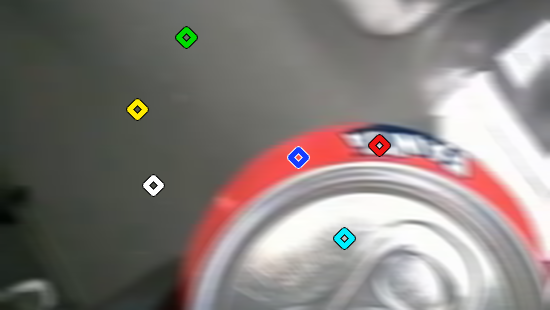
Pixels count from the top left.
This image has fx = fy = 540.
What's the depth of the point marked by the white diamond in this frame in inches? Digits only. 13.0
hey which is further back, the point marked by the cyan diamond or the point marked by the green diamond point marked by the green diamond
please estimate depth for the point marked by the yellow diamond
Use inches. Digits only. 13.4
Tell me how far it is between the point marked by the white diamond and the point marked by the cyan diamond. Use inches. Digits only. 10.3
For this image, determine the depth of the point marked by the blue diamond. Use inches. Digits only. 3.4
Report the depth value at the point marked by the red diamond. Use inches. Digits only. 3.3
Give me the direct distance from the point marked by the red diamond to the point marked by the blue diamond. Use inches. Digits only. 0.5
